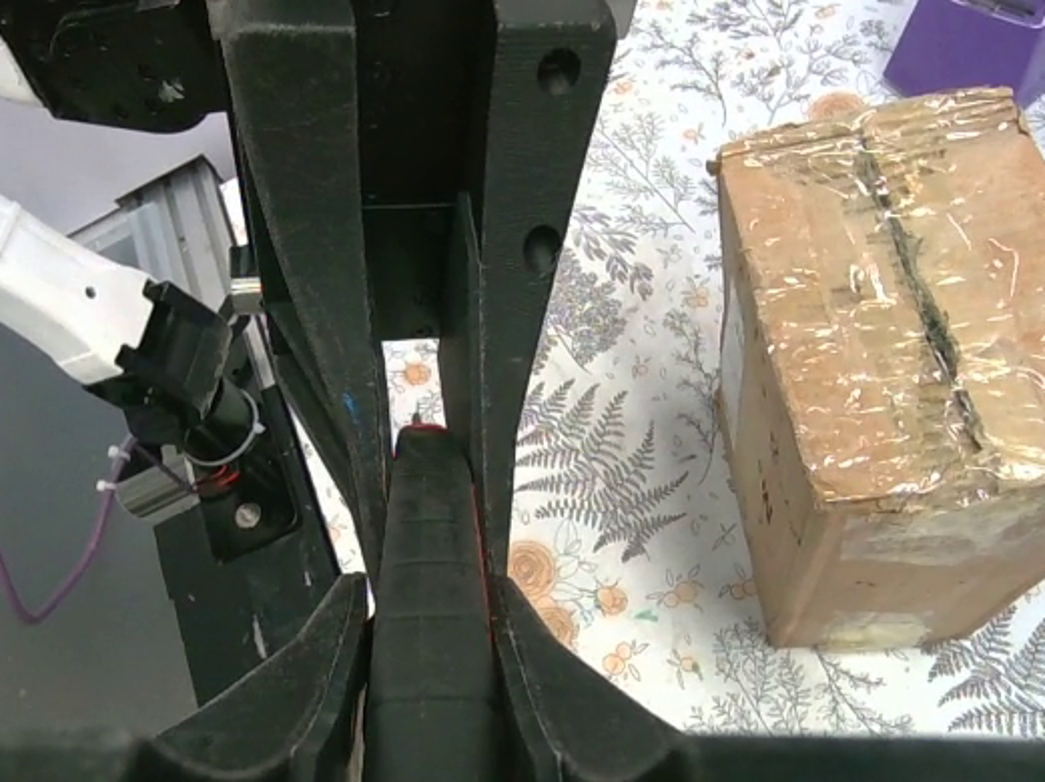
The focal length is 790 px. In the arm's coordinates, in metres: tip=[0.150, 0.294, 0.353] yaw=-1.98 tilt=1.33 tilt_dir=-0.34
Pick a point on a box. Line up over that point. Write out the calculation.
Box: at (903, 241)
Where the gripper would land: (434, 591)
Error right in the image ≈ 0.143 m
Error up in the image ≈ 0.157 m
Image right, in the arm's axes = (cos(yaw), sin(yaw)) = (cos(-1.98), sin(-1.98)) = (-0.398, -0.917)
Image up, in the arm's axes = (-sin(yaw), cos(yaw)) = (0.917, -0.398)
Move = error right × image right + error up × image up = 0.143 × (-0.398, -0.917) + 0.157 × (0.917, -0.398) = (0.087, -0.194) m
New position = tip + move = (0.150, 0.294) + (0.087, -0.194) = (0.237, 0.100) m
Distance to move = √(0.087² + (-0.194)²) = 0.213 m
Lined up already (within 0.02 m)? 0.213 ≥ 0.02, so no
